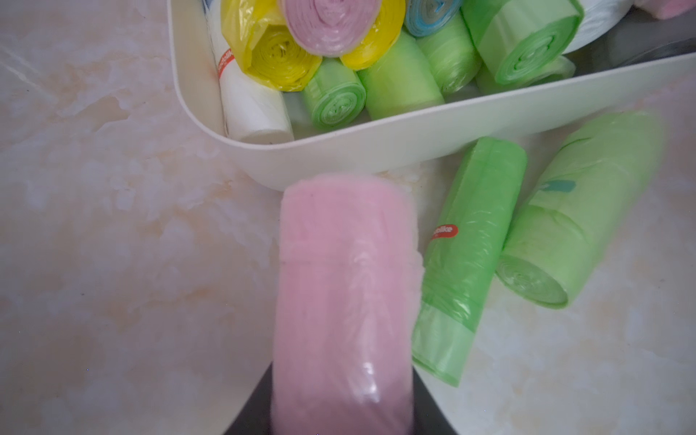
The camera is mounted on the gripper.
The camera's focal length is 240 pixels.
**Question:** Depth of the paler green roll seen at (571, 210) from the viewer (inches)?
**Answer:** Approx. 5.7 in.

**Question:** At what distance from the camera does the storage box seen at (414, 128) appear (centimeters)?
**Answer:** Approx. 13.5 cm.

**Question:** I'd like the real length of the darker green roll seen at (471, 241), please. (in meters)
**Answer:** Approx. 0.143 m.

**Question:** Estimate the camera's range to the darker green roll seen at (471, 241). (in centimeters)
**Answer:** Approx. 14.6 cm.

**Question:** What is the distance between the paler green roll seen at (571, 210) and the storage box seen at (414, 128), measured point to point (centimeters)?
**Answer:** Approx. 10.6 cm.

